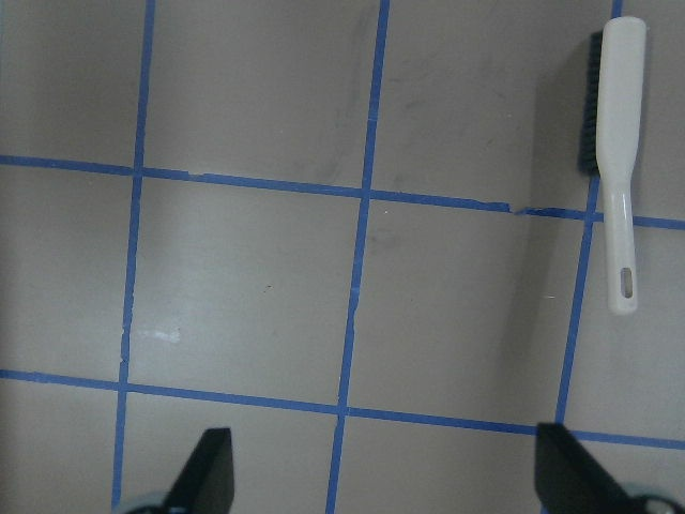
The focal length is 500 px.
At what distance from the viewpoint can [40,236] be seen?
53.7 cm

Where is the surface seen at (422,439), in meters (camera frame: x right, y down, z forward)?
(0.086, 0.199, 0.547)

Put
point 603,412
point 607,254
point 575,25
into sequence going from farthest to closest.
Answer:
point 603,412
point 575,25
point 607,254

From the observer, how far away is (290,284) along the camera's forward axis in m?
0.535

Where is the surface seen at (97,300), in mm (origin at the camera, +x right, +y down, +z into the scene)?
(-268, 45, 542)

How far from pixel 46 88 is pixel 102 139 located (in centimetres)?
7.9

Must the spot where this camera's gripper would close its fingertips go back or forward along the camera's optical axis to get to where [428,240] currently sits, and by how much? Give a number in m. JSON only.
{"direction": "forward", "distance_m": 0.367}

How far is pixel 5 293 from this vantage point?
1.783 feet

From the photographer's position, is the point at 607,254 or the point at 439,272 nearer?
the point at 607,254

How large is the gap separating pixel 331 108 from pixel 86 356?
1.246ft

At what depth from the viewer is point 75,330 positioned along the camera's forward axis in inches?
21.48

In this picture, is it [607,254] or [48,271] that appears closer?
[607,254]

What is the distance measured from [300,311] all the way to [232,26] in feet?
1.000

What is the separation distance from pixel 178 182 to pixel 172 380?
0.217 m

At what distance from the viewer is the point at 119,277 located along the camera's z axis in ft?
1.768

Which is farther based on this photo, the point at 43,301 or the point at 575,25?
the point at 43,301

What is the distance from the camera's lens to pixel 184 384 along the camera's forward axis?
0.549 m

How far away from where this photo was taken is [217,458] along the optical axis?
0.423 ft

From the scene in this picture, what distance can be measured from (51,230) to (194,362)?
209mm

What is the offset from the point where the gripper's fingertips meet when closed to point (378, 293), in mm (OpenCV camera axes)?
(25, -20, 374)

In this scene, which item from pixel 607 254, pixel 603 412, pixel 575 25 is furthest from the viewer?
pixel 603 412

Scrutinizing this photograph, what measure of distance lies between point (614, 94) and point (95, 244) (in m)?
0.544

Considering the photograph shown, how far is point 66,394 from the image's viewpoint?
1.814 feet

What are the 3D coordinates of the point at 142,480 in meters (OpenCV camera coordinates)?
(-0.227, 0.250, 0.560)

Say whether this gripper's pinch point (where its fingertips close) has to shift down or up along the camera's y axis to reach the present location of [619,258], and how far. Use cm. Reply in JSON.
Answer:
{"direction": "up", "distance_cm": 5.8}

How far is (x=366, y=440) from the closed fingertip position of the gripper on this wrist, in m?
0.414

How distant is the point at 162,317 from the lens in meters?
0.542
